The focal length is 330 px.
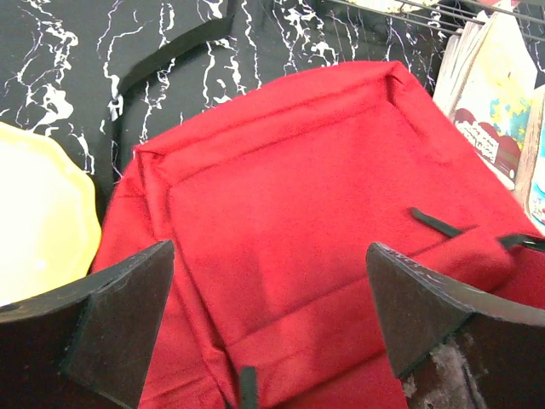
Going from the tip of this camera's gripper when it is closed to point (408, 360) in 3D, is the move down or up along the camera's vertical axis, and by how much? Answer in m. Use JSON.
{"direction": "down", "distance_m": 0.029}

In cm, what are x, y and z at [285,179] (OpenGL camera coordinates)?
(1.2, 2.7, -32.2)

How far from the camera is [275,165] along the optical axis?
0.329m

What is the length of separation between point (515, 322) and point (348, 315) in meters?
0.240

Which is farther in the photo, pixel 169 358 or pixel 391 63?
pixel 391 63

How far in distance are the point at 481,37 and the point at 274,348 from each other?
0.430m

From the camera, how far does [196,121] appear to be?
31.0cm

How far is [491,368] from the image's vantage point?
65 millimetres

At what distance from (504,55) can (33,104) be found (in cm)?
54.0

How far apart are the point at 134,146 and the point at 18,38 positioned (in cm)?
15.8

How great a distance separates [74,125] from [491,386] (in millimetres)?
362

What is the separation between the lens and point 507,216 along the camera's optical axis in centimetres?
31.6

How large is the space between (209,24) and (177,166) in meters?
0.184

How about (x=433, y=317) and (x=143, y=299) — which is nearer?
(x=433, y=317)

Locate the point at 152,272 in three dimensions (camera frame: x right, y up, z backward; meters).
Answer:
(-0.045, -0.024, -0.123)

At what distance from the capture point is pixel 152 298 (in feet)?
0.404

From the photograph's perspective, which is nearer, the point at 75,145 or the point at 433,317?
the point at 433,317

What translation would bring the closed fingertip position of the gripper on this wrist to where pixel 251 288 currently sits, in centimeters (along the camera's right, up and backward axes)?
(-1.8, -5.3, -14.9)

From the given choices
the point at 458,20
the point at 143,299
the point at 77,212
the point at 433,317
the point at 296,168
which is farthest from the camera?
the point at 458,20

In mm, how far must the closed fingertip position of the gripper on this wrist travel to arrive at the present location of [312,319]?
168

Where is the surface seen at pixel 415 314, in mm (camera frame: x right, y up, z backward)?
(43, -32, -100)

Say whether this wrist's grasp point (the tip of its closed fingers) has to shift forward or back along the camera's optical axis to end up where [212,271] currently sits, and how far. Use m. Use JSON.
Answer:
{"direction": "forward", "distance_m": 0.151}

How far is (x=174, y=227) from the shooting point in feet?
1.004

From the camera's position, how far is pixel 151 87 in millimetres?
345

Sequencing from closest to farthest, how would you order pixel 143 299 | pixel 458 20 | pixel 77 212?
pixel 143 299 → pixel 77 212 → pixel 458 20

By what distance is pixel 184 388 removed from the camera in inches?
10.88

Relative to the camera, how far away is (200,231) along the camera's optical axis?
0.305m
